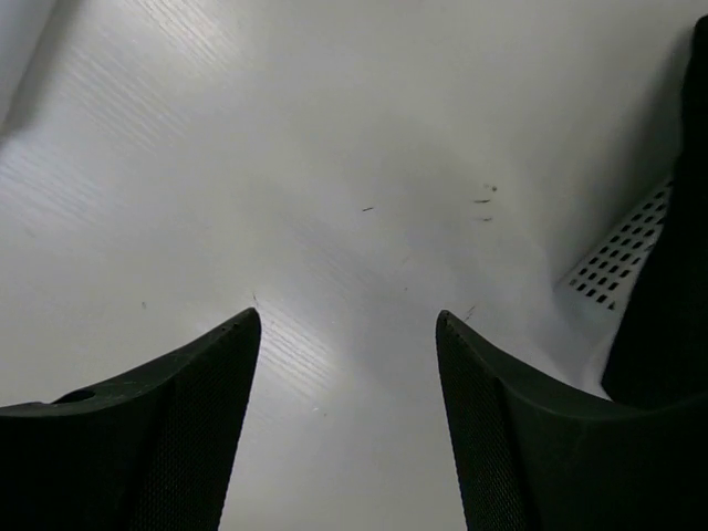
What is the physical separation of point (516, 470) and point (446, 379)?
60mm

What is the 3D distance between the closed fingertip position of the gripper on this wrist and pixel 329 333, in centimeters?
17.6

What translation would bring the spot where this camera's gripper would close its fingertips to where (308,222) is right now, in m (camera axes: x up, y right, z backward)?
(0.045, -0.031, -0.137)

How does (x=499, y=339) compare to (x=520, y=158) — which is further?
(x=499, y=339)

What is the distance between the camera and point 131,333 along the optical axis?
292mm

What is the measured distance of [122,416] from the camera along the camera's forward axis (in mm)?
66

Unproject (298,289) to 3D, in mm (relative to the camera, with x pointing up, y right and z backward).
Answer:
(-19, -46, -303)

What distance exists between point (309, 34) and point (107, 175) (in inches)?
5.60

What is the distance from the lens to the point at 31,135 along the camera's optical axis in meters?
0.236

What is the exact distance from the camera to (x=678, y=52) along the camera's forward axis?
0.287 metres

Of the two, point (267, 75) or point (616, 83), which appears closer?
point (267, 75)

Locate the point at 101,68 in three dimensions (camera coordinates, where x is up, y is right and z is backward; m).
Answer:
(0.104, -0.141, -0.231)

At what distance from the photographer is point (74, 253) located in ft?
0.871

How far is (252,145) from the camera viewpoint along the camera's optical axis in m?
0.261

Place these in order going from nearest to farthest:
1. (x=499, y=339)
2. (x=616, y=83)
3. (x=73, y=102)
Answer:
(x=73, y=102), (x=616, y=83), (x=499, y=339)

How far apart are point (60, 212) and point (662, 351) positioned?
13.32 inches

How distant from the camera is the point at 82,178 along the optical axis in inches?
9.84

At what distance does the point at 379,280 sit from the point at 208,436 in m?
0.218

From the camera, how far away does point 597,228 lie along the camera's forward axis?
1.075 ft

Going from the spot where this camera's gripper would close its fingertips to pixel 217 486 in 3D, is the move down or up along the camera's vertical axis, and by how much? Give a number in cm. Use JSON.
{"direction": "down", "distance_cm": 3.7}

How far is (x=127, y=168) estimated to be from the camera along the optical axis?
25.3 cm

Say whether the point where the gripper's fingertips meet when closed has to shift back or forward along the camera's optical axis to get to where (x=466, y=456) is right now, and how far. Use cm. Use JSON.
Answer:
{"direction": "back", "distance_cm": 4.5}

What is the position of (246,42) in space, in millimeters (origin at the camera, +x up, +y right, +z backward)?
(122, -65, -239)

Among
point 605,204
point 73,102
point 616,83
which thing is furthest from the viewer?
point 605,204

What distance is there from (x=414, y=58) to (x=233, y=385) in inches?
8.64

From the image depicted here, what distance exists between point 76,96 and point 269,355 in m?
0.200

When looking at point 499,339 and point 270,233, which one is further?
point 499,339
